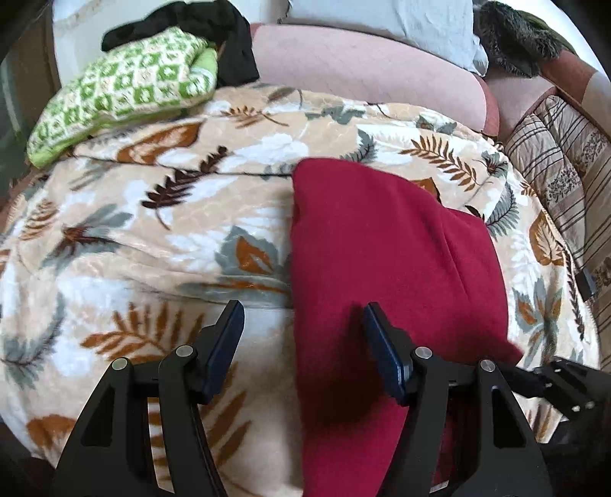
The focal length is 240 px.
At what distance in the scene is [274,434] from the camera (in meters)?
0.12

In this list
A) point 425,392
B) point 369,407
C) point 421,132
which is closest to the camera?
point 425,392

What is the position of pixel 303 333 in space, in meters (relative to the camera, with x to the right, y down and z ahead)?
(0.001, 0.049, 0.136)

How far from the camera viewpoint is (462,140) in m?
0.39

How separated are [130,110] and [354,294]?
48.3 centimetres

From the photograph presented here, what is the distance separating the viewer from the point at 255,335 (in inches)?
6.59

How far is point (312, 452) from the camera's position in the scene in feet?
0.32

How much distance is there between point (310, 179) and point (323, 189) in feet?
0.05

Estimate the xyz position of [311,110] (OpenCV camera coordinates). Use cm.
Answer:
(2.0, -29.5, 43.3)

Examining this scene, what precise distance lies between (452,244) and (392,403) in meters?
0.13

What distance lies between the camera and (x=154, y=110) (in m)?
0.32

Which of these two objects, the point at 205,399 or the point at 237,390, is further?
the point at 237,390

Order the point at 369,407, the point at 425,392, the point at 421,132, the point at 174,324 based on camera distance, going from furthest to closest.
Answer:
the point at 421,132
the point at 174,324
the point at 369,407
the point at 425,392

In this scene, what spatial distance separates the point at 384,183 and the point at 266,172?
15.0 centimetres

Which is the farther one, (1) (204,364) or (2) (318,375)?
(2) (318,375)

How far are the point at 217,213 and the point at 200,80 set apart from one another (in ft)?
1.00

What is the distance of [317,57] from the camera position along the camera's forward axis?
381mm

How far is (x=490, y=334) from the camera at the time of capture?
12.7cm

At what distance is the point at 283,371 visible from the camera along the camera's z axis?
15.4 centimetres

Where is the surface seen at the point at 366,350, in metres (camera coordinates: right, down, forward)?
(0.036, 0.056, 0.121)

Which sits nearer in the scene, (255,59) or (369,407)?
(369,407)

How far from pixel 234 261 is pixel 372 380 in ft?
0.50

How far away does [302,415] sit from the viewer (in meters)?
0.11
